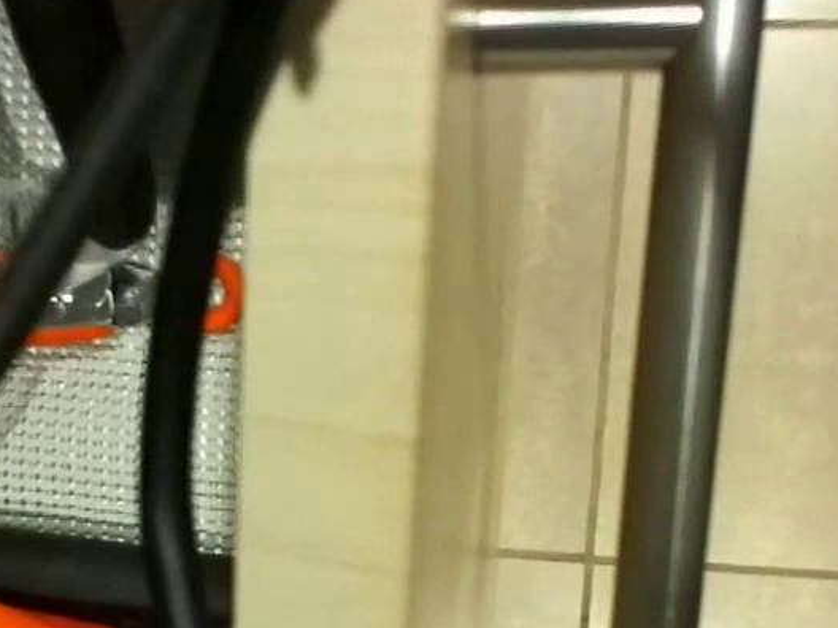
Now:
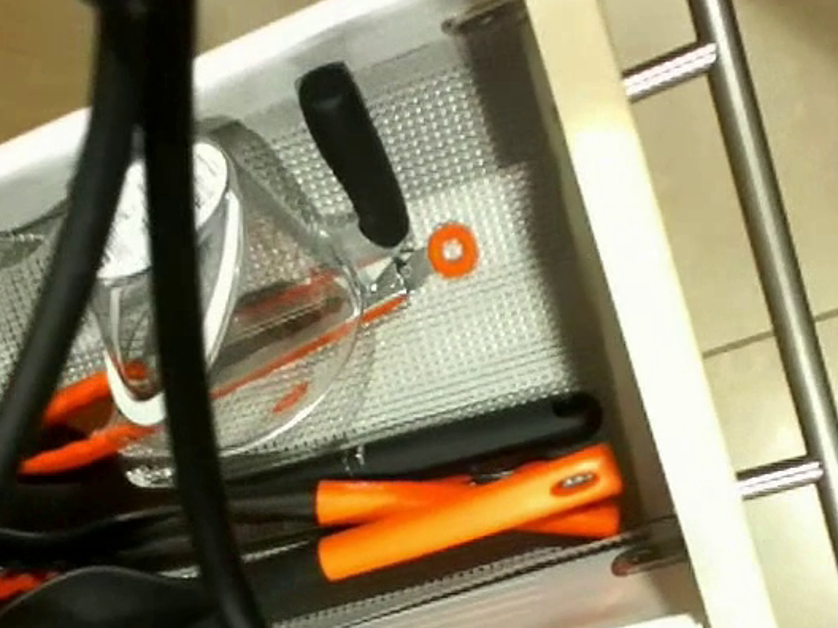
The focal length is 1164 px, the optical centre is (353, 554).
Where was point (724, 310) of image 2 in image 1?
[829, 527]
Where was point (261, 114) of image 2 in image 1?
out of view
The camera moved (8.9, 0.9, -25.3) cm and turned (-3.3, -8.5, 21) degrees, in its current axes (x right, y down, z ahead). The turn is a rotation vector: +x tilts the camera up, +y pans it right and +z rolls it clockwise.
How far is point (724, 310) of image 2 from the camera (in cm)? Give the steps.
Match in image 1: (829, 527)
Lens distortion: small
Corrected for the turn = (829, 527) rotated by (3.3, 8.5, -21) degrees = (987, 241)
Shift in x = 987 − 724 = 263 px
Pixels from centre = 987 − 353 = 634 px
Depth = (focal length × move right − pixels from centre × move ahead) ÷ shift = (1164 × 8.9 − 634 × (-25.3)) ÷ 263 = (10359.6 − (-16040.2)) ÷ 263 = 26399.8 ÷ 263 = 100.4 cm
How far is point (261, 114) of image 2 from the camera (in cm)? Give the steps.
Match in image 1: out of view, so can't triangulate
Depth ≈ 51.9 cm
